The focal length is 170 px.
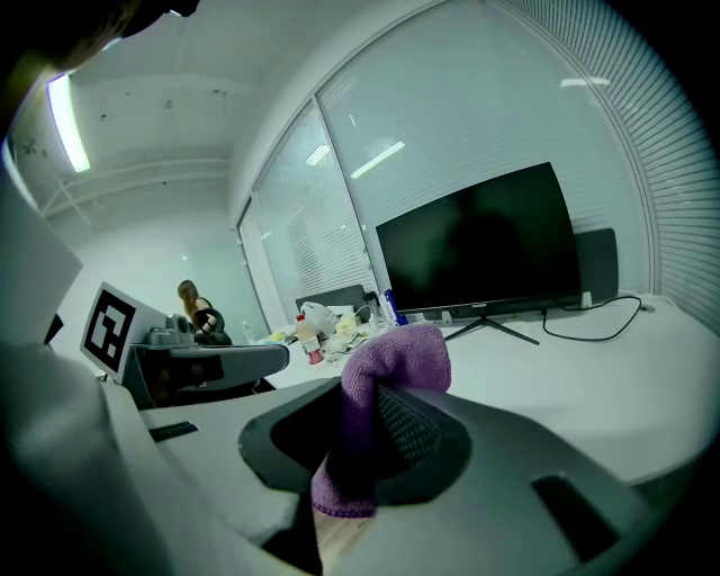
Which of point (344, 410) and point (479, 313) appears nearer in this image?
point (344, 410)

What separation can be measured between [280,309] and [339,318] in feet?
3.667

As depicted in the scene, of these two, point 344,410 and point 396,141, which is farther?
point 396,141

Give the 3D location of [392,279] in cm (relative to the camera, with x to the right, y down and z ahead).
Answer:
(12.7, -5.1, 65.6)

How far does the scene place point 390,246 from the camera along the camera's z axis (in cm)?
62.3

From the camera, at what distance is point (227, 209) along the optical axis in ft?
7.208

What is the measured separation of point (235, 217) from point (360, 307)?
249.6 cm

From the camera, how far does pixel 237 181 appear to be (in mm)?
1838

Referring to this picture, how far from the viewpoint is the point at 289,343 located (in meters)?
1.052

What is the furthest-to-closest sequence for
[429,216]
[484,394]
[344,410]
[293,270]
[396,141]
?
[293,270] > [396,141] > [429,216] > [484,394] > [344,410]

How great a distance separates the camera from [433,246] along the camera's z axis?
52.1 centimetres

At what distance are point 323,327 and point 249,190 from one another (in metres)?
1.930

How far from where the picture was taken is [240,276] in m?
2.227

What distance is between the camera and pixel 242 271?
2253 mm

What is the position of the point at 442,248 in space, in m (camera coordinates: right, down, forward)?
(0.266, -0.143, 0.503)

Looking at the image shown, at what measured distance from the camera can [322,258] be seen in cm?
112.1

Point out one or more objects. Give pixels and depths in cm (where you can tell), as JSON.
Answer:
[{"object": "cloth", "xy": [393, 358], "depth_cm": 9.6}, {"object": "person", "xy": [194, 303]}]

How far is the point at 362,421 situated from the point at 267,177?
6.558ft
